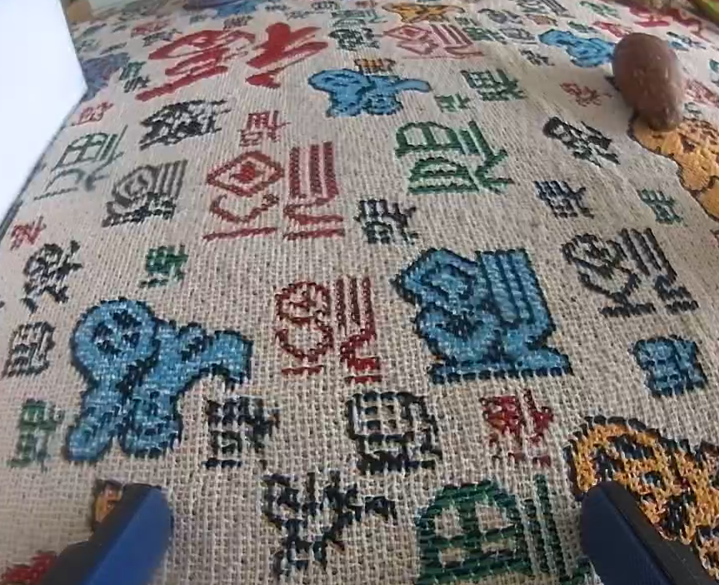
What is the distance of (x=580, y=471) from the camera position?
0.11 m

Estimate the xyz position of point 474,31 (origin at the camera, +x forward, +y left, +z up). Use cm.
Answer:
(30.5, -7.5, 17.6)

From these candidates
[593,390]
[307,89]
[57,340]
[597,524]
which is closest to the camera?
[597,524]

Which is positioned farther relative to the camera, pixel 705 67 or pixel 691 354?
pixel 705 67

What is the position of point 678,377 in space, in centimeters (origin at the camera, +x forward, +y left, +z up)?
(12.6, -9.2, -2.2)

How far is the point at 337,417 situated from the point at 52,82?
25.6 cm

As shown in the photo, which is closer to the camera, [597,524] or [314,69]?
[597,524]

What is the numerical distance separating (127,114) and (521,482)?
0.26 meters

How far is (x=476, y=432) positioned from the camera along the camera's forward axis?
0.12 meters

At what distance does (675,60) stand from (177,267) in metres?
0.26

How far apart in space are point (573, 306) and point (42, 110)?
0.27 m

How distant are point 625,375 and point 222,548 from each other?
114 mm

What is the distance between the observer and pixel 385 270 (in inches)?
6.23

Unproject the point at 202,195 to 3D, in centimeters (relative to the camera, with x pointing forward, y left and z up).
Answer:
(19.1, 6.1, 3.8)

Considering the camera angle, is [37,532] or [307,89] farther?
[307,89]

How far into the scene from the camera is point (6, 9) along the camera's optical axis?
182 mm

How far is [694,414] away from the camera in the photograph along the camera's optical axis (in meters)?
0.12

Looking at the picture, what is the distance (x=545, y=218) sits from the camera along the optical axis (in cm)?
17.3

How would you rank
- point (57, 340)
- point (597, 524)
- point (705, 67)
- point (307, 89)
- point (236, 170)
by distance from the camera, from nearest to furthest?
1. point (597, 524)
2. point (57, 340)
3. point (236, 170)
4. point (307, 89)
5. point (705, 67)

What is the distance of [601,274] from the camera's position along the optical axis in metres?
0.15

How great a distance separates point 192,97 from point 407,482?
230mm

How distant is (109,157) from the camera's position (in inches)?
8.67

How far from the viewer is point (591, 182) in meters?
0.19
